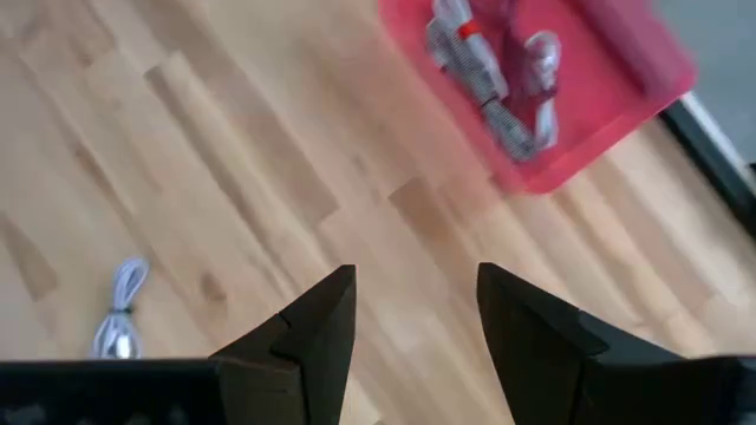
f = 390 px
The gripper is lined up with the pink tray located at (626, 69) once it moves 23.8 cm to the right and 5.8 cm up.
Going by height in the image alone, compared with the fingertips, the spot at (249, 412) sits lower.
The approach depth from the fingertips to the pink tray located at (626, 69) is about 32.2 cm.
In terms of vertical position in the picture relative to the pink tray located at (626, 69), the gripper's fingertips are further down.
